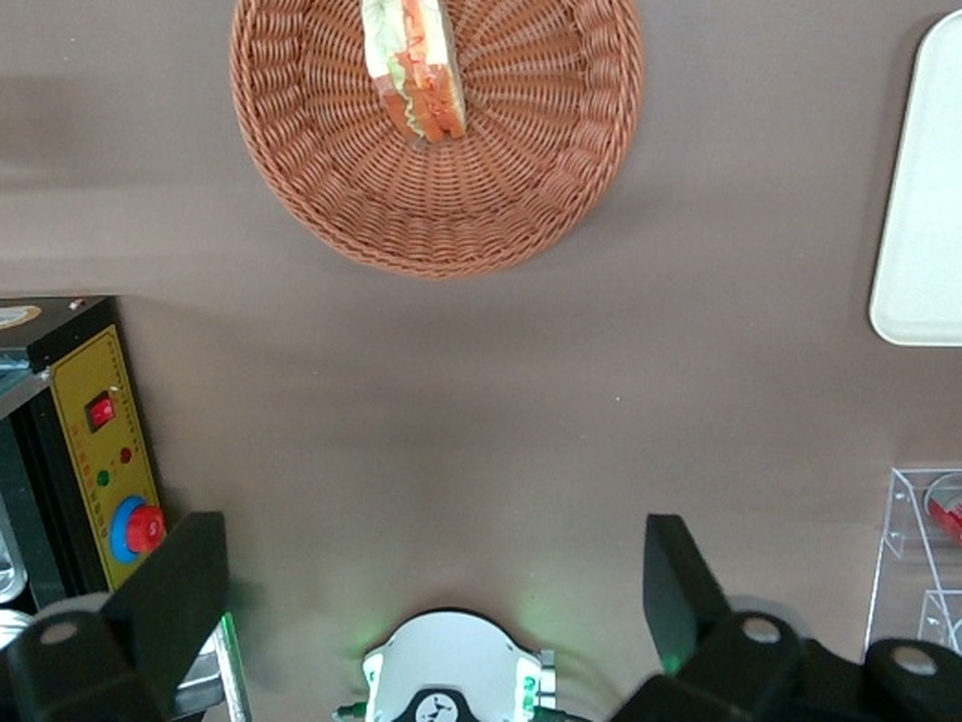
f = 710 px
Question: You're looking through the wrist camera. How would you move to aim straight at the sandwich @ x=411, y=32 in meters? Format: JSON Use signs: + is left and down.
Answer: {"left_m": 0.038, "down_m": -0.169}

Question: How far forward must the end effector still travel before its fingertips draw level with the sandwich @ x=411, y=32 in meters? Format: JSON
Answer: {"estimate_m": 0.310}

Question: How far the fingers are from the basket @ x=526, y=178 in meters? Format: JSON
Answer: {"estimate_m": 0.428}

